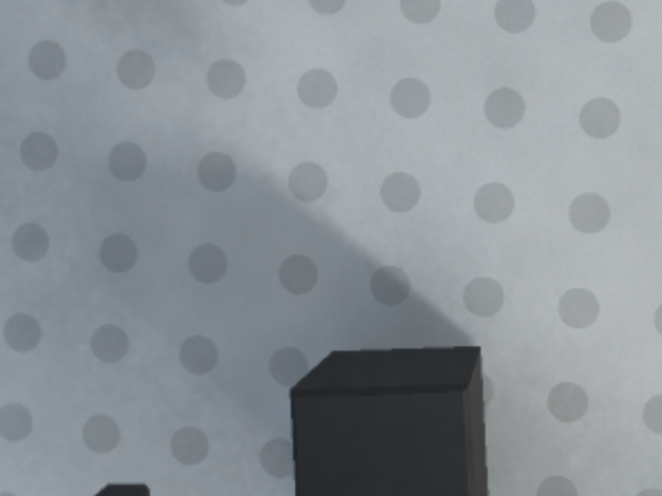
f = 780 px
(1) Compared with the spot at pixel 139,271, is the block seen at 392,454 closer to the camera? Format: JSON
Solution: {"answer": true}
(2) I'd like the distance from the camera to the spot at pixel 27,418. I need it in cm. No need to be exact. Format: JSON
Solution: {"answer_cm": 22}
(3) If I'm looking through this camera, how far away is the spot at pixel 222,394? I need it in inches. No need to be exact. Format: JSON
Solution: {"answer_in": 8}
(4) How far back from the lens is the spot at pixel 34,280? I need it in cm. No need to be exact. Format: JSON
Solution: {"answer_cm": 22}
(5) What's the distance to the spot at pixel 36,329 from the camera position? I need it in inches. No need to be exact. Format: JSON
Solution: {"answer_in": 9}
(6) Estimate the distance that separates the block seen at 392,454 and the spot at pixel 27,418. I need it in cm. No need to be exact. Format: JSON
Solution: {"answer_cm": 11}
